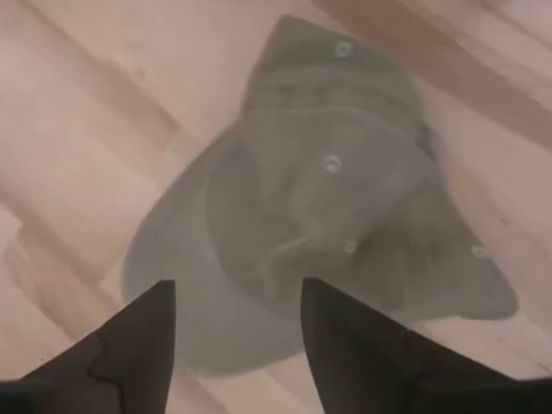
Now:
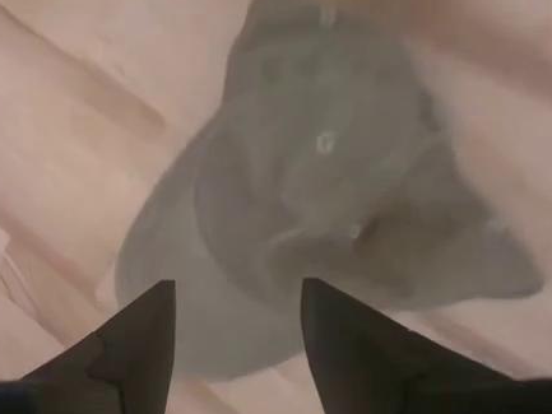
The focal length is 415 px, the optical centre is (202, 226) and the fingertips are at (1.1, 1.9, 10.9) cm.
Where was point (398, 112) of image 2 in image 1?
[400, 142]
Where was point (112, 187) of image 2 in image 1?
[125, 186]
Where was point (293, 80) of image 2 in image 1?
[308, 104]
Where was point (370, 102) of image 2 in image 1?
[376, 131]
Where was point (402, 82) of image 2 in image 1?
[405, 115]
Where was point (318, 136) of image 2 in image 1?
[325, 157]
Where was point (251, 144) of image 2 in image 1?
[264, 158]
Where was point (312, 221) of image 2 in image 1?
[315, 234]
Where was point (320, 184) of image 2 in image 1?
[324, 201]
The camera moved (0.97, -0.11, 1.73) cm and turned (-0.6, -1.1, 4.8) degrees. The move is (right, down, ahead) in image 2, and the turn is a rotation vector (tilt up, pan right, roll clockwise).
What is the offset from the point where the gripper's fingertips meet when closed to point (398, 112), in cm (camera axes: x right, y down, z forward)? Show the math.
Match in image 1: (400, 142)
Lens distortion: small
With the camera's turn undone = (400, 142) rotated by (0.6, 1.1, -4.8) degrees = (402, 120)
Disparity in y = 120 - 112 = 8 px, too small to triangulate
Depth by eye ~ 18.6 cm
Right of the camera = (x - centre x) * depth / focal length = (398 - 202) * 18.6 / 415 = 8.8 cm
Down from the camera = (y - centre y) * depth / focal length = (112 - 226) * 18.6 / 415 = -5.1 cm
Offset = (right, down, depth) - fingertips = (8.8, -5.1, 18.6) - (1.1, 1.9, 10.9) = (7.7, -7.0, 7.7) cm
Would closing now pinch that exact spot? no
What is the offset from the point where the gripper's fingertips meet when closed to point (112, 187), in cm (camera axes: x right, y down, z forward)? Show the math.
Match in image 1: (125, 186)
Lens distortion: small
With the camera's turn undone = (125, 186) rotated by (0.6, 1.1, -4.8) degrees = (130, 188)
Disparity in x = 130 - 112 = 18 px
Pixels from centre = 130 - 202 = -72 px
Depth = (focal length * move right - pixels from centre * move ahead) / disparity = (415 * 0.97 - (-72) * 1.73) / 18 = (402.55 - (-124.56)) / 18 = 527.11 / 18 = 29.3 cm
Right of the camera = (x - centre x) * depth / focal length = (112 - 202) * 29.3 / 415 = -6.4 cm
Down from the camera = (y - centre y) * depth / focal length = (187 - 226) * 29.3 / 415 = -2.8 cm
Offset = (right, down, depth) - fingertips = (-6.4, -2.8, 29.3) - (1.1, 1.9, 10.9) = (-7.5, -4.7, 18.4) cm
Would closing now pinch that exact spot? no
